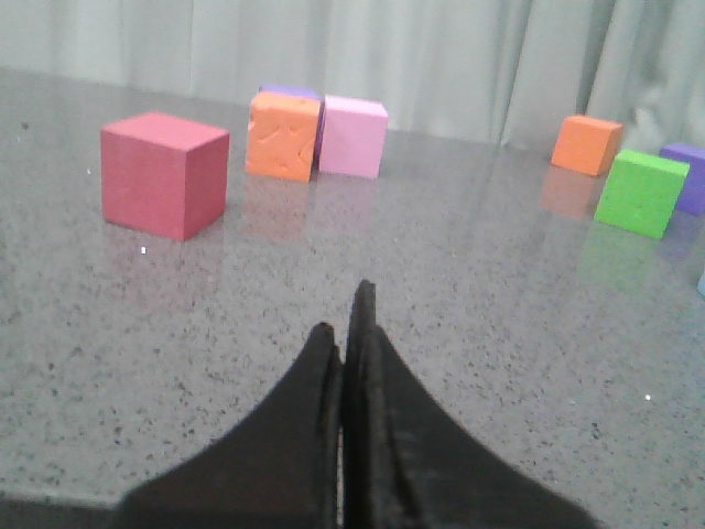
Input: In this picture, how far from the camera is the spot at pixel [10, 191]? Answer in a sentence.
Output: The depth is 39 cm.
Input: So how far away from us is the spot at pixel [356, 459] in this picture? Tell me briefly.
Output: Maybe 8 cm.
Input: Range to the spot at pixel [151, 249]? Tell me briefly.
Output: About 34 cm from the camera.
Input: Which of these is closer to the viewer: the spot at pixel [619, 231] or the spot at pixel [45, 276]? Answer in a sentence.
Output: The spot at pixel [45, 276] is closest.
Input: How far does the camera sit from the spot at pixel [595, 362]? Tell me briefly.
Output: 30 cm, roughly.
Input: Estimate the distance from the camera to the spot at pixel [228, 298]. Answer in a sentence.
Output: That's 30 cm.
